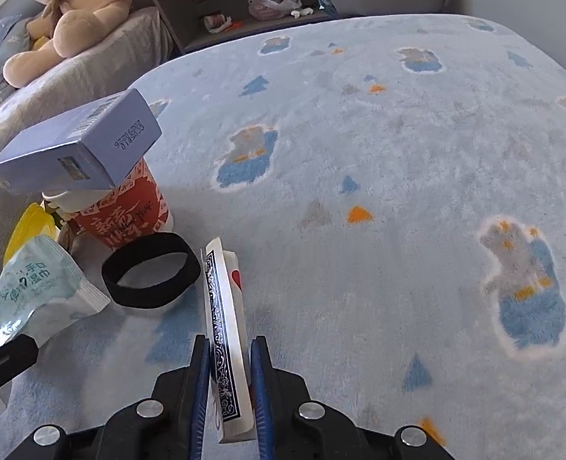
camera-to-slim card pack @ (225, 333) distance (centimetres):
11.5
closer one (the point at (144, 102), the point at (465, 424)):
point at (465, 424)
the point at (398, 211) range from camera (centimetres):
19.9
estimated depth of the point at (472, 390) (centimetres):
12.1
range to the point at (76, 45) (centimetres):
93.2
